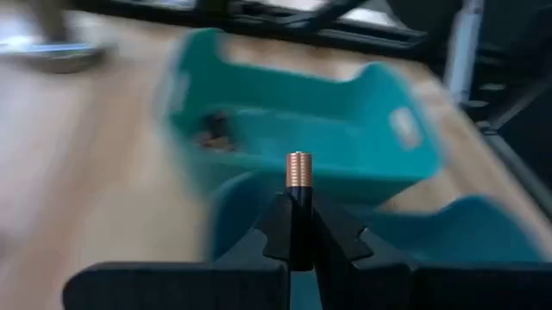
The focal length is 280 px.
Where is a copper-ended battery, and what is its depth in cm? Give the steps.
Location: (299, 170)
Endpoints: (299, 151), (299, 186)
Apparent span = 186 − 151 = 35 px
Real span ≈ 1.3 cm
Distance from the camera = focal length × real span / apparent span = 280 × 1.3 / 35 = 10.4 cm
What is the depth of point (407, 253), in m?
0.232
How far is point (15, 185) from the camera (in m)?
0.201
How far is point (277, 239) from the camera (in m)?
0.067
